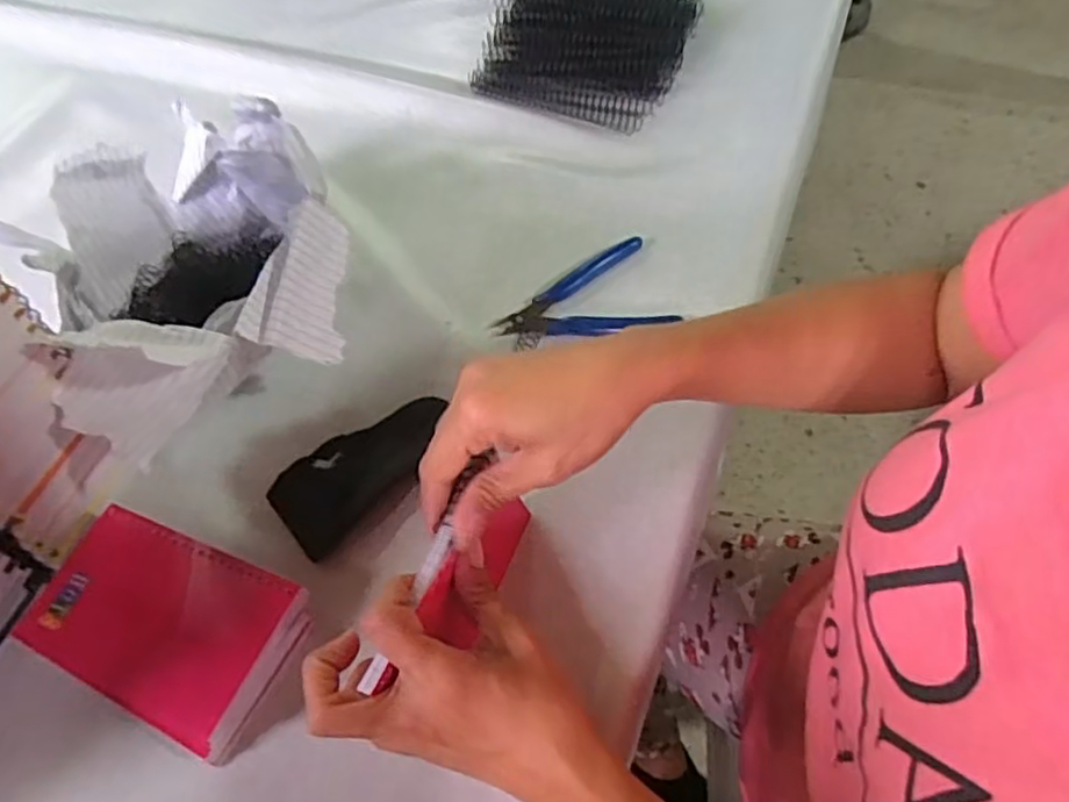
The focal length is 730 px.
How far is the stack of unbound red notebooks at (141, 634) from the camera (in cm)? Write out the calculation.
Endpoints: (68, 556), (270, 684)
Actual size ≈ 12.9 cm
Size in pixels = √((270 − 68)² + (684 − 556)²) = 239 px
Distance = focal length × actual size / size in pixels = 730 × 12.9 / 239 = 39.4 cm
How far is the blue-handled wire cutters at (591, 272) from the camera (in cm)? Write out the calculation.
Endpoints: (494, 322), (640, 248)
Actual size ≈ 11.5 cm
Size in pixels = √((640 − 494)² + (322 − 248)²) = 164 px
Distance = focal length × actual size / size in pixels = 730 × 11.5 / 164 = 51.2 cm
